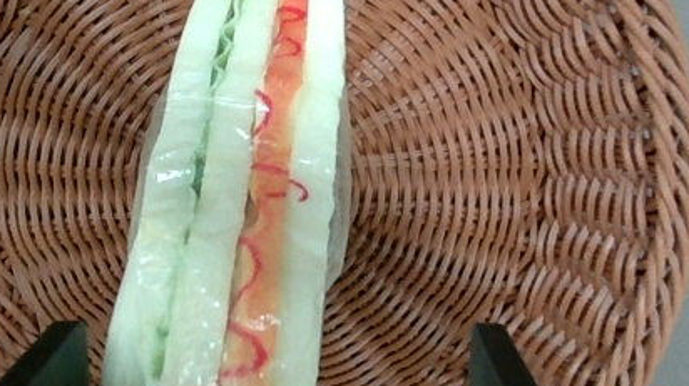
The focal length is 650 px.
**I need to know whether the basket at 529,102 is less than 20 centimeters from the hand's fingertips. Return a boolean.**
True

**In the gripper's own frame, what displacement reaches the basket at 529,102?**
Right: 8.7 centimeters, then up: 4.7 centimeters, then forward: 9.1 centimeters

